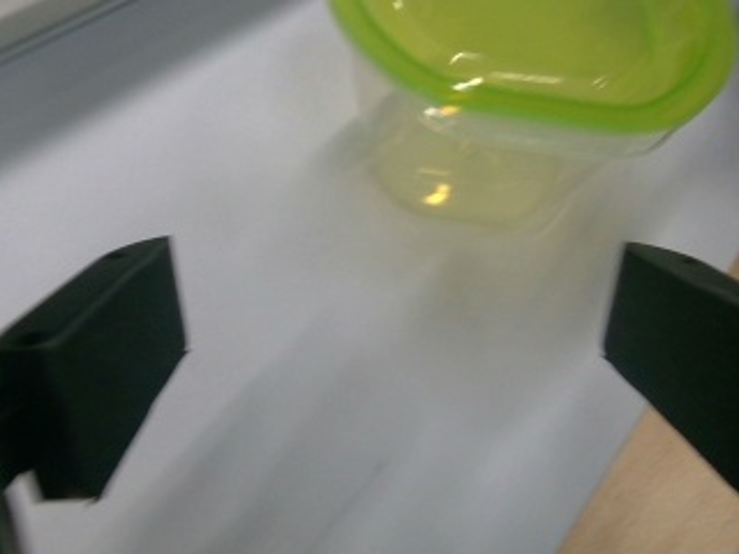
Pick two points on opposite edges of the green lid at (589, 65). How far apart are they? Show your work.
Physical span ≈ 8.4 cm
Endpoints: (377, 65), (730, 65)
Span in pixels = 730 − 377 = 353 px
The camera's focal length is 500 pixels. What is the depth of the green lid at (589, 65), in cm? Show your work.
Distance = focal length × physical span ÷ span in pixels = 500 × 8.4 ÷ 353 = 11.9 cm
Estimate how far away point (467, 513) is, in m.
0.125
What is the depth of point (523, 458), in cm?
13.3
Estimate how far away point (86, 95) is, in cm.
18.0
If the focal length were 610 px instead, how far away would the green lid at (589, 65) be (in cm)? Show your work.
Distance = focal length × physical span ÷ span in pixels = 610 × 8.4 ÷ 353 = 14.5 cm
